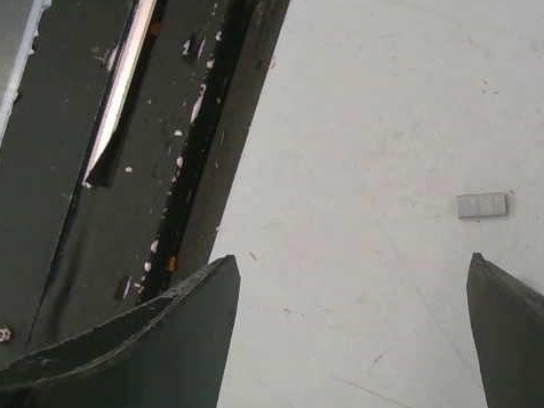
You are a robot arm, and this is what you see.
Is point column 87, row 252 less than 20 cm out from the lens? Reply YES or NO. NO
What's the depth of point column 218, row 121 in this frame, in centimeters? 31.7 cm
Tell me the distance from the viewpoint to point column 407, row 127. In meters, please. 0.280 m
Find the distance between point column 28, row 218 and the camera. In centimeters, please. 33.8 cm
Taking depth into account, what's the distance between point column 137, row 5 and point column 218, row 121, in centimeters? 9.0 cm
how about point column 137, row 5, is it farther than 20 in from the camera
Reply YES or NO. NO
